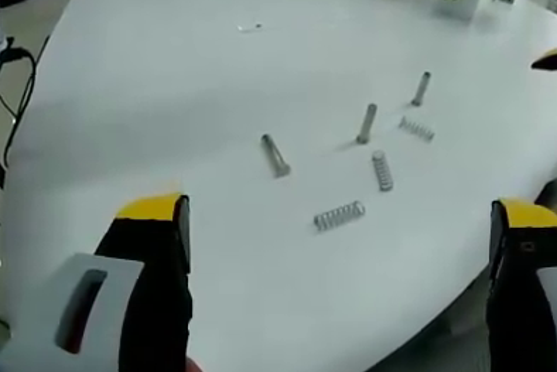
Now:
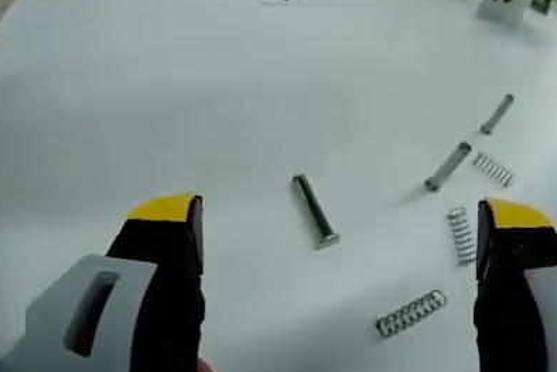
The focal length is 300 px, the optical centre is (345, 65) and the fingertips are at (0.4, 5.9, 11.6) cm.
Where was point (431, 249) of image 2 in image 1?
[359, 179]
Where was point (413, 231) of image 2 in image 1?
[345, 167]
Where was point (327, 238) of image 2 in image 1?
[283, 169]
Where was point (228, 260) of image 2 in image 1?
[216, 200]
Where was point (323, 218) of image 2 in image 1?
[280, 158]
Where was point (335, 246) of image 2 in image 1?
[290, 176]
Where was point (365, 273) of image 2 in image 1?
[308, 190]
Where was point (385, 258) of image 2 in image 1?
[323, 182]
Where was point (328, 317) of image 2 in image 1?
[283, 216]
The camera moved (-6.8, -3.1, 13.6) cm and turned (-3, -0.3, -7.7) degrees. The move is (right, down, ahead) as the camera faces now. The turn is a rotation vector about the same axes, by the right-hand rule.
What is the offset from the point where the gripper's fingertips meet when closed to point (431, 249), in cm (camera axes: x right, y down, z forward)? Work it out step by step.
In image 1: (359, 179)
Lens distortion: too large to triangulate
Depth by eye ≈ 19.7 cm
Right of the camera ≈ 6.8 cm
Down from the camera ≈ 14.5 cm
Offset = (right, down, depth) − fingertips = (6.8, 14.5, 19.7) − (0.4, 5.9, 11.6) = (6.4, 8.6, 8.1) cm
If I closed now, would that point be between the fingertips? no
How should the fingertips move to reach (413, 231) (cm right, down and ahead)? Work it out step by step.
In image 1: (345, 167)
Lens distortion: too large to triangulate
Depth by eye ≈ 20.9 cm
Right of the camera ≈ 5.4 cm
Down from the camera ≈ 13.3 cm
Offset = (right, down, depth) − fingertips = (5.4, 13.3, 20.9) − (0.4, 5.9, 11.6) = (5.0, 7.4, 9.3) cm
If I closed now, would that point be between the fingertips? no
